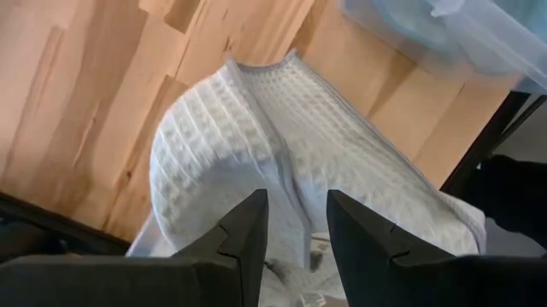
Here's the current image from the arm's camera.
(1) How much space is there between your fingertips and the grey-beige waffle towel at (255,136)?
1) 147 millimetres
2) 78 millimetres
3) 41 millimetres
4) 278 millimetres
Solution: 3
